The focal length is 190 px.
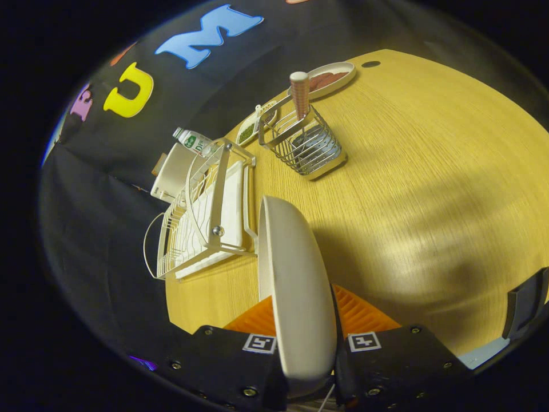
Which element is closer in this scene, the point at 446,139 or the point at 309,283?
the point at 309,283

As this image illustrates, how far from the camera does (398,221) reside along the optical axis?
15.3 centimetres

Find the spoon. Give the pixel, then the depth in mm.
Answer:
(299, 94), 127 mm

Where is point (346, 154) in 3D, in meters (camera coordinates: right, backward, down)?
(0.097, -0.240, -0.085)

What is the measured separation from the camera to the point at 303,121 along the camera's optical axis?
17.2 centimetres

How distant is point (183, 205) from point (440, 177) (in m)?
0.64

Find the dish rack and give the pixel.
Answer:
(206, 217)

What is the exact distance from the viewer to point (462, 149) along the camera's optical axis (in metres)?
0.12

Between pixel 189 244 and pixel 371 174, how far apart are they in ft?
1.56

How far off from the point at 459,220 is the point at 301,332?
16.8 centimetres

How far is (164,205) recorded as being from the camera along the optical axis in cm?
104.1

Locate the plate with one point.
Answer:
(292, 285)

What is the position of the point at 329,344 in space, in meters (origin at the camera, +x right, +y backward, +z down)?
(0.020, -0.059, 0.071)

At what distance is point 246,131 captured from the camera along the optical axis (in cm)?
51.5

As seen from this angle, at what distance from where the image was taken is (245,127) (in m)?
0.54

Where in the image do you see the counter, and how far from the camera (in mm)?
[429, 171], 144 mm

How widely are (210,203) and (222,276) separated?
0.21 meters

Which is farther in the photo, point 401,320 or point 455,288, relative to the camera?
point 401,320

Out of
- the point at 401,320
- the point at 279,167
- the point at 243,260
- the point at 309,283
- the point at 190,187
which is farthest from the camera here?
the point at 190,187

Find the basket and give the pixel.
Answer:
[303,143]

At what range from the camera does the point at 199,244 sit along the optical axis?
42.0 centimetres

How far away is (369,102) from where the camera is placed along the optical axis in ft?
0.83
